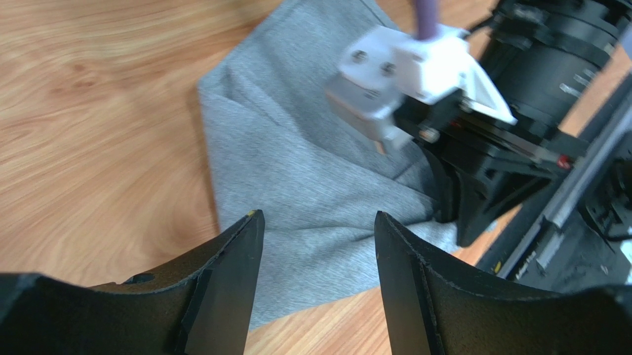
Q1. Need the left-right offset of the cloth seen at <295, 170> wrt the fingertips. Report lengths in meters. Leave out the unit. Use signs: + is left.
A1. 0.018

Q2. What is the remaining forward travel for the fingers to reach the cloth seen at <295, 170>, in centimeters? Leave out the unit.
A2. 6.9

